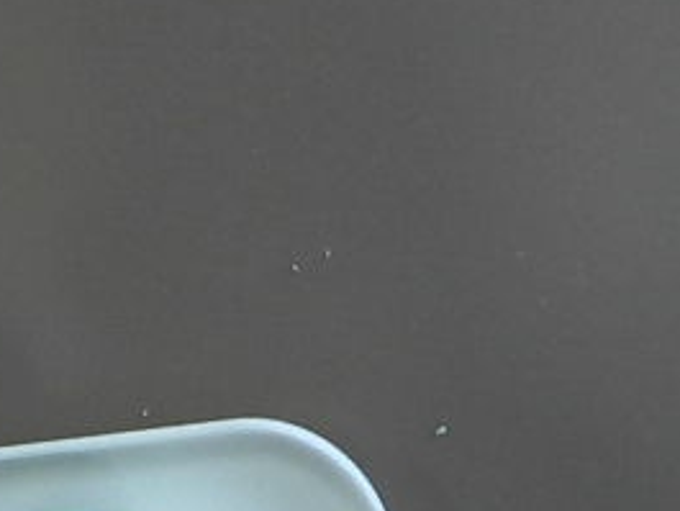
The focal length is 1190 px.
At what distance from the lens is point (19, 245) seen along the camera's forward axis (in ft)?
1.036

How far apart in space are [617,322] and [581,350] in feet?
0.035

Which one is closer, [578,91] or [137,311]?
[578,91]

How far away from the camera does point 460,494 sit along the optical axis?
0.307 m

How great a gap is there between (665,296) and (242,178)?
0.345ft

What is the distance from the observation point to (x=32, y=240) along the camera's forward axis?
0.315 meters

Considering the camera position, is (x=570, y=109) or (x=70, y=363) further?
(x=70, y=363)

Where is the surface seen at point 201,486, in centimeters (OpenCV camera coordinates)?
(-3.6, 6.0, 31.4)

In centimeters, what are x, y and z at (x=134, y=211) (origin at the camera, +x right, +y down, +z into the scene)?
(-5.4, -1.1, 31.0)

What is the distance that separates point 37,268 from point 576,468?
0.145 m

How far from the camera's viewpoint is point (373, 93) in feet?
0.981

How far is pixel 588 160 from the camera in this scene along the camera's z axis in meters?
0.294

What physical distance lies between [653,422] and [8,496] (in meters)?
0.166

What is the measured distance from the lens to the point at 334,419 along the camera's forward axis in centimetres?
31.0

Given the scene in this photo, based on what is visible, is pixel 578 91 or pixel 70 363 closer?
pixel 578 91

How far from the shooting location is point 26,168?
1.027 feet

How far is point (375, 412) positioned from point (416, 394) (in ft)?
0.037

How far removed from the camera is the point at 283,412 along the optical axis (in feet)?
1.020

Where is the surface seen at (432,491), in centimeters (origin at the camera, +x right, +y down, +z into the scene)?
(2.2, 5.8, 30.8)

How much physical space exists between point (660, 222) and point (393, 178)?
0.063 m

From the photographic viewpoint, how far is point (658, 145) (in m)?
0.292
